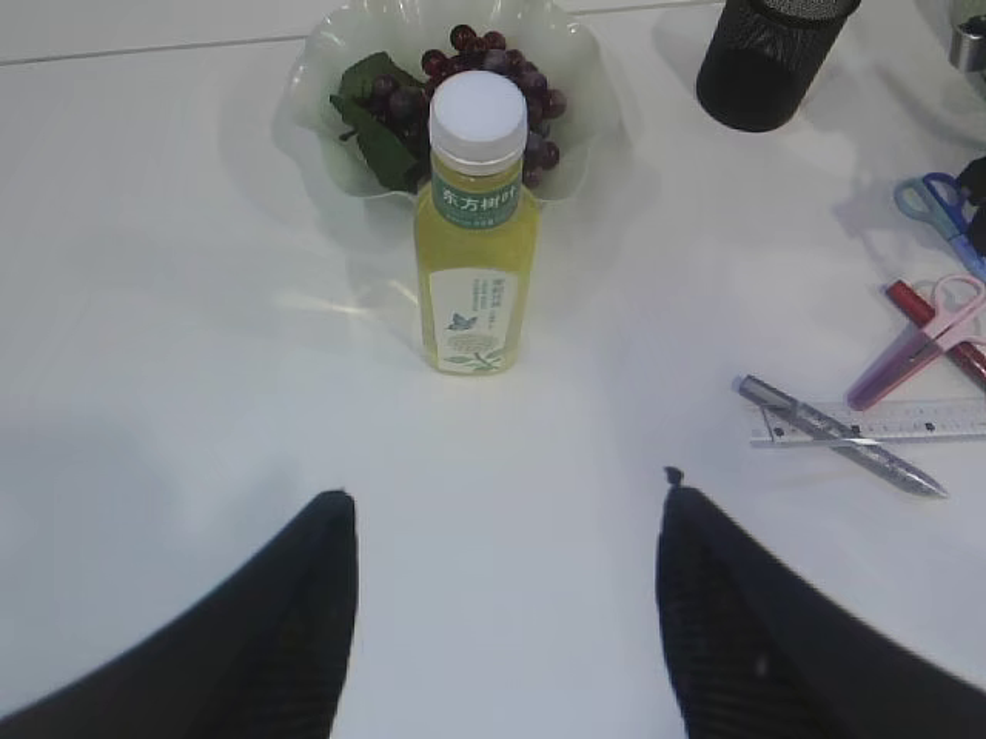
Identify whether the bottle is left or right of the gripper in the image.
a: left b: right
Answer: a
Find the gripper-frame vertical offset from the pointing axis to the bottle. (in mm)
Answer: Up: 7 millimetres
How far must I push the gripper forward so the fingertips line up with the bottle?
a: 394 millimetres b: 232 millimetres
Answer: b
